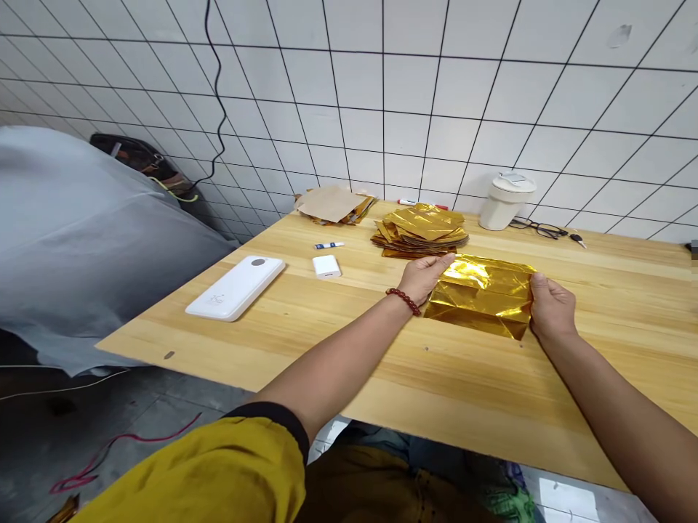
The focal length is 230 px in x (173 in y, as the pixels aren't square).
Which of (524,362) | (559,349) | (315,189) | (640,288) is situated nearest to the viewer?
(559,349)

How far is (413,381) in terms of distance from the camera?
27.3cm

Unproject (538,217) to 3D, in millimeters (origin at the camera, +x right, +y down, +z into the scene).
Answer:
(493, -157, 508)

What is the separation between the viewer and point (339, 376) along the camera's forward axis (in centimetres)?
24.8

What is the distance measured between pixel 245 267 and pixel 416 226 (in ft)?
1.141

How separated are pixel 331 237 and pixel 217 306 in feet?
0.837

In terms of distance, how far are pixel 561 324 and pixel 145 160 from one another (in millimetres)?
1166

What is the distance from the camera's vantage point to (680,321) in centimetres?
25.3

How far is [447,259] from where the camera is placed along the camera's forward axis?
13.04 inches

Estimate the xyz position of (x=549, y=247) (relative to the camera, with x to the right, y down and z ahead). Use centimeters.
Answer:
(44.6, -4.4, 42.7)

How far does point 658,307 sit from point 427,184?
0.565 m

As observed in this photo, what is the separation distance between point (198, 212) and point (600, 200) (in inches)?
54.07

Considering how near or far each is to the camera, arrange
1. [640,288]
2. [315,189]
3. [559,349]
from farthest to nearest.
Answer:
[315,189] > [640,288] > [559,349]

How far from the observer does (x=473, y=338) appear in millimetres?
303

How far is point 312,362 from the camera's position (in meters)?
0.259

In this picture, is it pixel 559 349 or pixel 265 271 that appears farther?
pixel 265 271

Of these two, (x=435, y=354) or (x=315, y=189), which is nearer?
(x=435, y=354)

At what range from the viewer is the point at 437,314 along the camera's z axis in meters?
0.334

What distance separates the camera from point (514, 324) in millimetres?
293

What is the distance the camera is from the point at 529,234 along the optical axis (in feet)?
1.584

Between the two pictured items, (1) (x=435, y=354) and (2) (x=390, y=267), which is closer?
(1) (x=435, y=354)

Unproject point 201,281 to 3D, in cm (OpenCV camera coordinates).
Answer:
(-24.0, 4.5, 46.5)

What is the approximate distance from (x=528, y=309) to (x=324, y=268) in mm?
349
